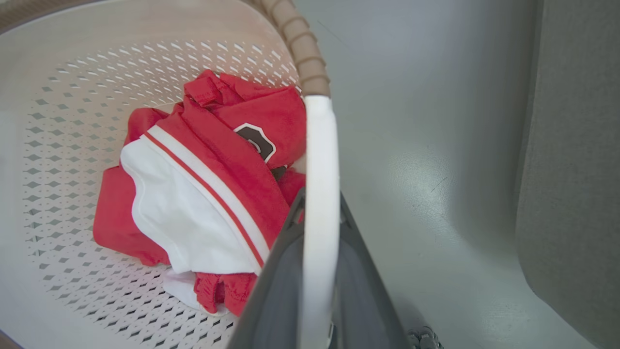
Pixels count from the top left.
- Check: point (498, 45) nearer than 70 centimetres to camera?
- yep
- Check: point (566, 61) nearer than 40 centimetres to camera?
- yep
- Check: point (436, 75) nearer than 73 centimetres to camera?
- yep
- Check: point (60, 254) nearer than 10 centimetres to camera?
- nope
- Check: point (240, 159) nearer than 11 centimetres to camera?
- nope
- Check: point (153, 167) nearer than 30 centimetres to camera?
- yep
